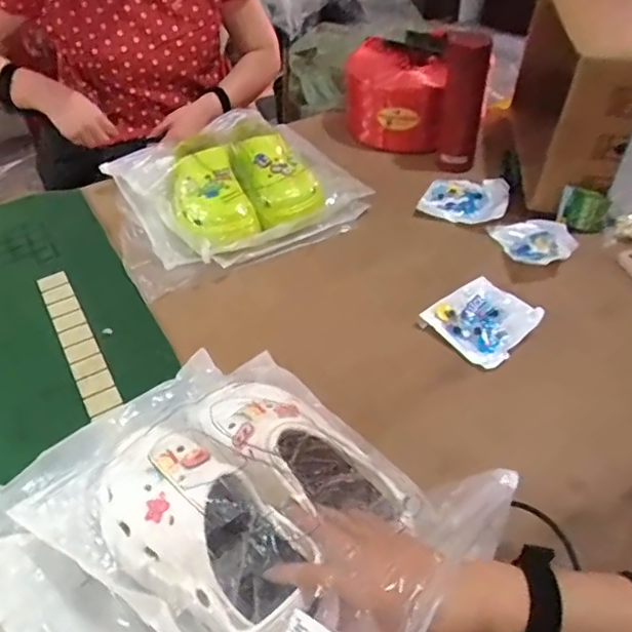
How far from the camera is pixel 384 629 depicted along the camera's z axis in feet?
1.355

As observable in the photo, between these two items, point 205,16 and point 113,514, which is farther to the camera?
point 205,16

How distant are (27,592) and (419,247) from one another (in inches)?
23.10

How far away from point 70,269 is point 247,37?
608 millimetres

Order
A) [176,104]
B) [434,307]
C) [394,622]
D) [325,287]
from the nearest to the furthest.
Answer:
[394,622] < [434,307] < [325,287] < [176,104]

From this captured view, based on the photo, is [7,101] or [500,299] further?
[7,101]

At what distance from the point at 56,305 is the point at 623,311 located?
715mm

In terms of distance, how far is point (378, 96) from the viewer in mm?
960

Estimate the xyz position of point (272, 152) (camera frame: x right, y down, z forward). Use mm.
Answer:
(-65, -242, 861)

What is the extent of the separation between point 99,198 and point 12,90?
0.229m

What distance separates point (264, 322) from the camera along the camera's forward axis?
882 mm

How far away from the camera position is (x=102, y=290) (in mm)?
782

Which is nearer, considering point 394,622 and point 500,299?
point 394,622

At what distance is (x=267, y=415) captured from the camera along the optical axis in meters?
0.555

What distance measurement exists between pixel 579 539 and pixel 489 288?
12.63 inches

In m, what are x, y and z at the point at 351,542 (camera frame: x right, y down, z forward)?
(0.027, 0.174, 0.447)

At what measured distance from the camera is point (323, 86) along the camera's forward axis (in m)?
1.290

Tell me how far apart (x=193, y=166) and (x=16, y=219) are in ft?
0.967

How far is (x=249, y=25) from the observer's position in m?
1.127

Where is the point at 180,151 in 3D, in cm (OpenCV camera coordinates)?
(-20.8, -25.2, 89.1)

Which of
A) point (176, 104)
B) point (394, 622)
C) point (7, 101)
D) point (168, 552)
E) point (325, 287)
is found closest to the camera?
point (394, 622)

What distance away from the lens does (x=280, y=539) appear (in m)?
0.471

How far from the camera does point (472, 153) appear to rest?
36.39 inches
